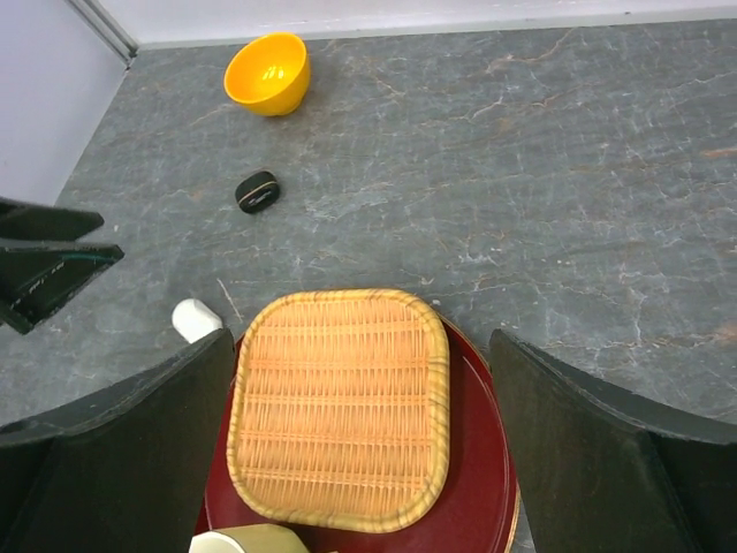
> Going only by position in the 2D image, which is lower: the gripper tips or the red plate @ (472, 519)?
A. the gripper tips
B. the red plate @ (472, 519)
B.
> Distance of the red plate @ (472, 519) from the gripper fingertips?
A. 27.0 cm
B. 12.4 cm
A.
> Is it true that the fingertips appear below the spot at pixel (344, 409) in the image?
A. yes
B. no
B.
